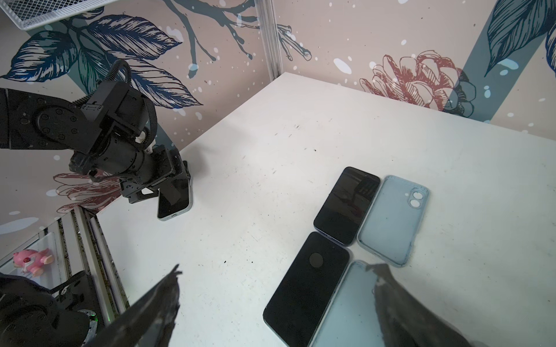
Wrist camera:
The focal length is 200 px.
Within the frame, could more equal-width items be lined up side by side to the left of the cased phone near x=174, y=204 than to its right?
no

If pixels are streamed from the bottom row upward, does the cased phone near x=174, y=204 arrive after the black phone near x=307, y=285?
yes

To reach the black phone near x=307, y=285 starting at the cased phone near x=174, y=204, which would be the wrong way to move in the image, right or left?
left

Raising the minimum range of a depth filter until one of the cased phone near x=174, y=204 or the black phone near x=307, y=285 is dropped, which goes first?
the black phone

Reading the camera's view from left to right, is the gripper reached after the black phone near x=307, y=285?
no

